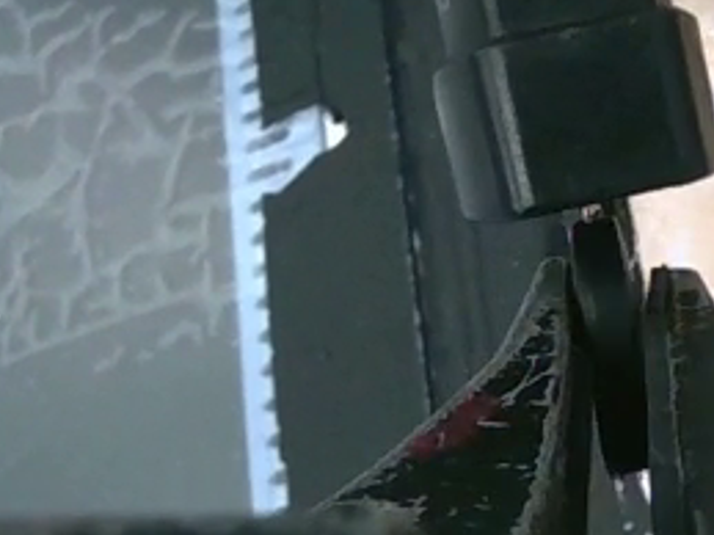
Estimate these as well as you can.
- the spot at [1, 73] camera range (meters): 0.497
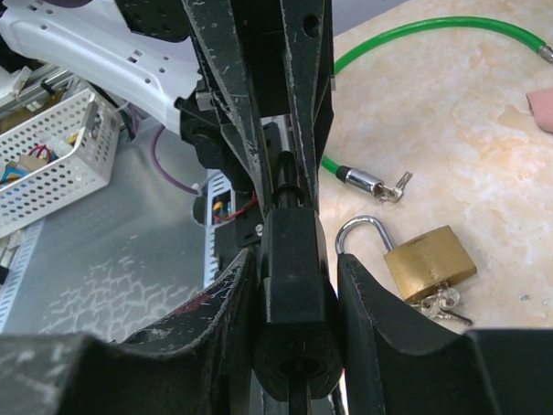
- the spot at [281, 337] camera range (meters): 0.108
